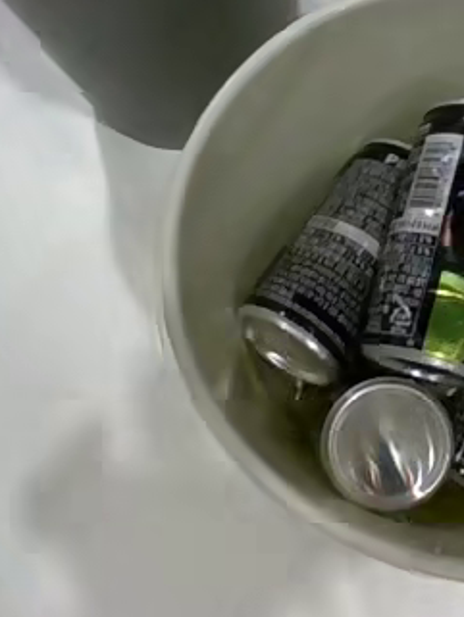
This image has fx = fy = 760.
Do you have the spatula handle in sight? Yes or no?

no

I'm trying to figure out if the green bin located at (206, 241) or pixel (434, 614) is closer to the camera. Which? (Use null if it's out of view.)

the green bin located at (206, 241)

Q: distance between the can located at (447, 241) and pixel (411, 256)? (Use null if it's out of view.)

0.014 m

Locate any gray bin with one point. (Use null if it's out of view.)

(162, 49)

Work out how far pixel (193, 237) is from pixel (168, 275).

0.026 m

